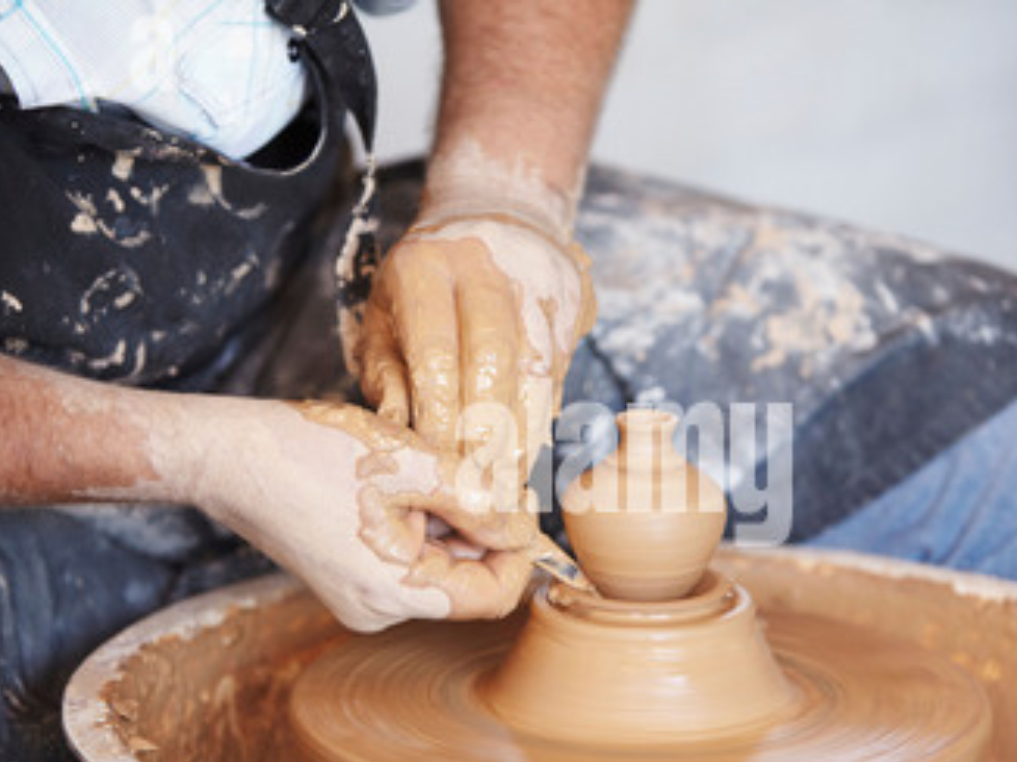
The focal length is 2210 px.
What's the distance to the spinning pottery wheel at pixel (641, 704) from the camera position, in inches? I'd estimate 38.7 in.
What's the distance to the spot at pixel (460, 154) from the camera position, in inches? I'd estimate 47.8 in.
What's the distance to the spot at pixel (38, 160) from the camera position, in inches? I'd estimate 42.5 in.
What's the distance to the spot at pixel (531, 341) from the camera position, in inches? I'd estimate 41.9 in.
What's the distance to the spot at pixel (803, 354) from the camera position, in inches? I'd estimate 50.7 in.
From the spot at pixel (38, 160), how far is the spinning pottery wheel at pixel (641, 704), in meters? Approximately 0.403 m.
